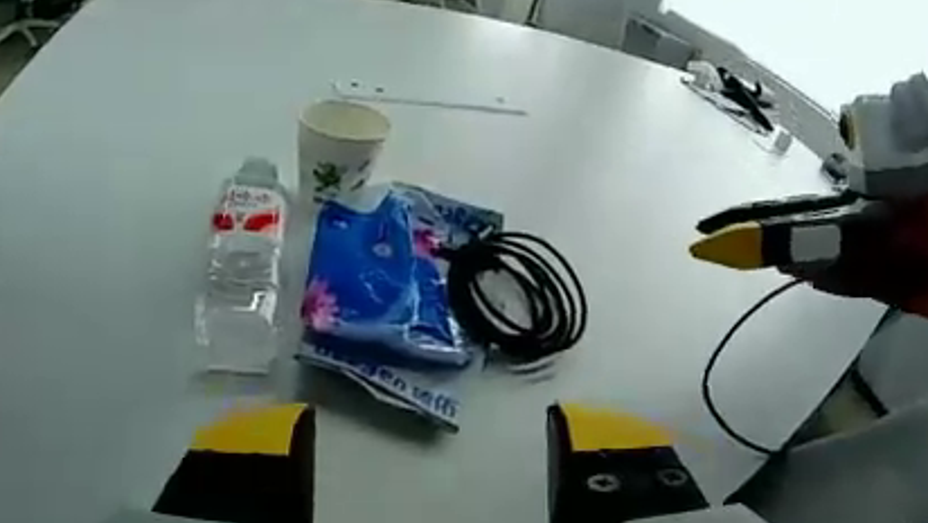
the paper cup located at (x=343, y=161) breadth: 6.1 cm
